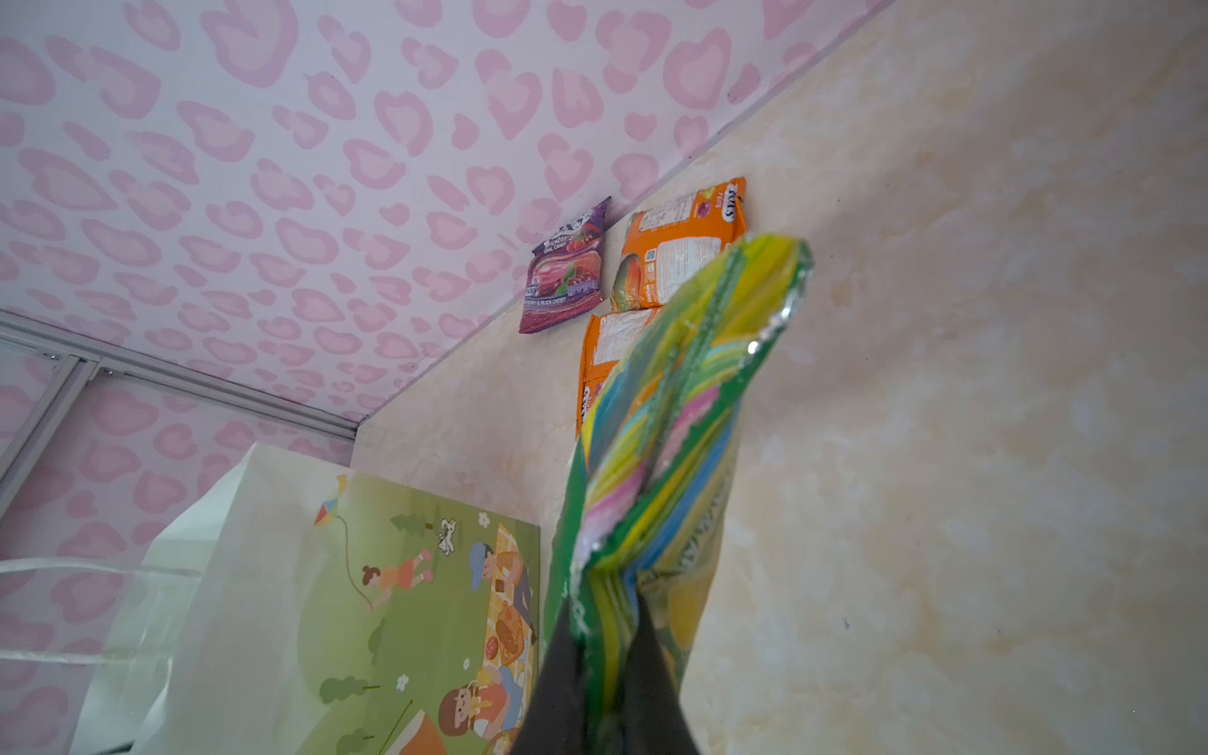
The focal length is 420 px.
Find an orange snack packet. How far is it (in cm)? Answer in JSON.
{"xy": [677, 234], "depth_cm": 41.0}
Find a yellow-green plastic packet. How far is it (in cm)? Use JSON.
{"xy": [702, 363], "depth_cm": 8.1}
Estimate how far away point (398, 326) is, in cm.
70.9
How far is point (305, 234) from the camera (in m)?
0.56
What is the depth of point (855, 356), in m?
0.30
